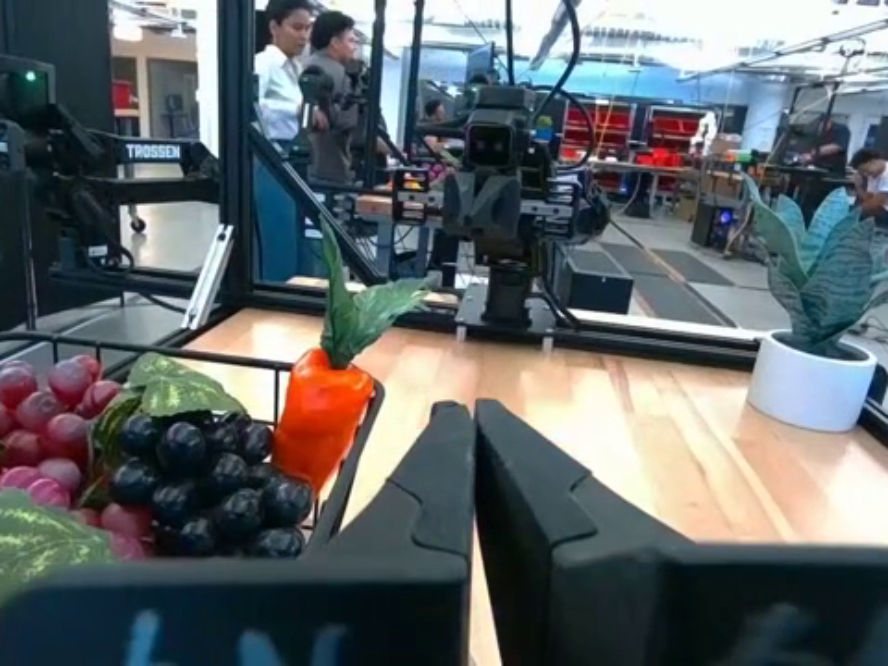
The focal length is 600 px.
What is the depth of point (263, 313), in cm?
81.2
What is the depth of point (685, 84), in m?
4.774
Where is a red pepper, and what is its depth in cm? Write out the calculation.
Pixel: (328, 394)
Edges: (286, 404), (354, 433)
Span in the image = sqrt((354 - 286)^2 + (433 - 404)^2) = 74 px
Actual span: about 3.6 cm
Depth = focal length * actual span / span in the image = 600 * 3.6 / 74 = 29.2 cm
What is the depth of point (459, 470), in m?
0.077
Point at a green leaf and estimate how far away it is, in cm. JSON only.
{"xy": [32, 542], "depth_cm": 17.8}
